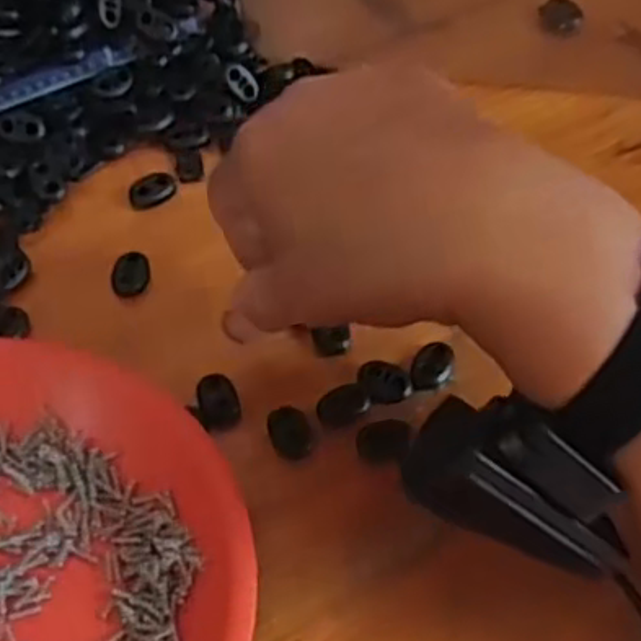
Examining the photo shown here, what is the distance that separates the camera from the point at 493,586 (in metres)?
0.32

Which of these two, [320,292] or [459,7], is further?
[459,7]

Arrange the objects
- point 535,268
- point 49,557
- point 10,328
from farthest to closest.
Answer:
point 10,328, point 49,557, point 535,268

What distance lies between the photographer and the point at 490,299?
25.1 cm

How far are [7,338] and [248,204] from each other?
133mm

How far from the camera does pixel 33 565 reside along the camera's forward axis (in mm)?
326

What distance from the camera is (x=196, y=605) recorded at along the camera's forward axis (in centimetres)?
30.9

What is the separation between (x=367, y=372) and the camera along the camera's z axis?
37.6 cm

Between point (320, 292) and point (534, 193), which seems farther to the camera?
point (320, 292)

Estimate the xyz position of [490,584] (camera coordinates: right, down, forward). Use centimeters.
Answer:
(5.9, 9.2, 32.2)

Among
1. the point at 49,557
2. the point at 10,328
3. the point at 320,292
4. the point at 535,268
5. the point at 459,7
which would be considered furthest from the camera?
the point at 459,7

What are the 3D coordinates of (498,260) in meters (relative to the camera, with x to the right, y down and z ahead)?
(0.046, -0.015, 0.248)

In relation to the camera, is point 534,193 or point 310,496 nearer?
point 534,193

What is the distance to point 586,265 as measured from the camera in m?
0.25

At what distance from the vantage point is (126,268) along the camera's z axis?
1.323 ft

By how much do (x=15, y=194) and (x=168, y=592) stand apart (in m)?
0.20

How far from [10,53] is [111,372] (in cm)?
16.9

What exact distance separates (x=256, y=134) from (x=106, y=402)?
0.12 metres

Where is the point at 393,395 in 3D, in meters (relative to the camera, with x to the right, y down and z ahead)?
(0.029, 0.030, 0.370)

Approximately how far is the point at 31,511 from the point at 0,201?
0.15 meters

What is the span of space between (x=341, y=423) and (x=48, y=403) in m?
0.11

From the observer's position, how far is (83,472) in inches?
13.61

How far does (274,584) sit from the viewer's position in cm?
33.3
